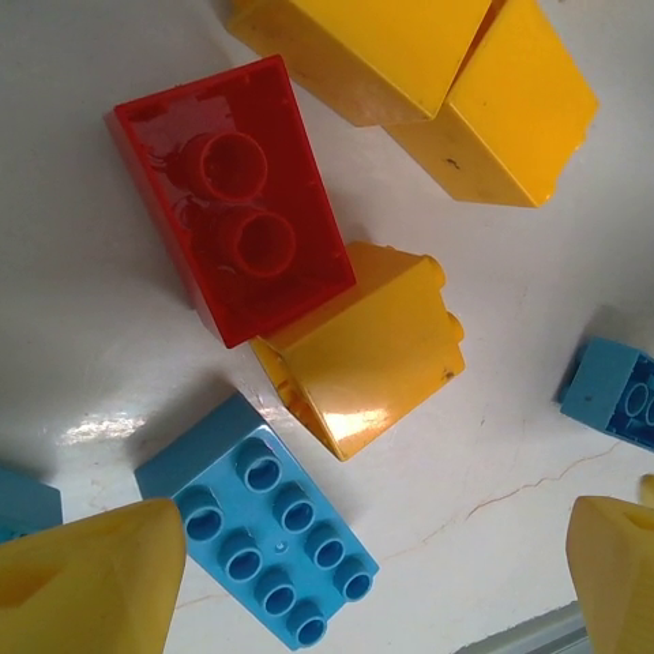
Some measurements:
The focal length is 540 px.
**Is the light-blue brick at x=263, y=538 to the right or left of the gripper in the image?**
Left.

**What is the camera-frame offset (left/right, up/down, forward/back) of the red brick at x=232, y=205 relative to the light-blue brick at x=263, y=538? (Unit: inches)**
Left by 0.1 in; up by 2.9 in; back by 0.9 in.

